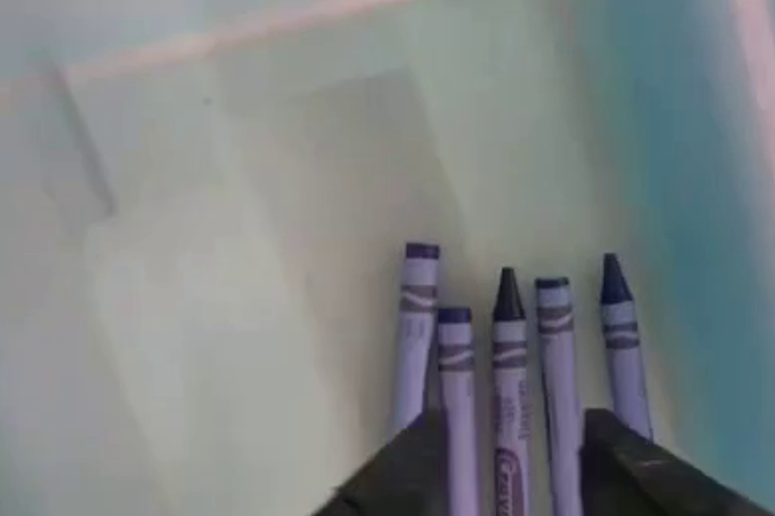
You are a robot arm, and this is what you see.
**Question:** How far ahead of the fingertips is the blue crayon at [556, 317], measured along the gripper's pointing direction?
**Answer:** About 0.053 meters, forward only.

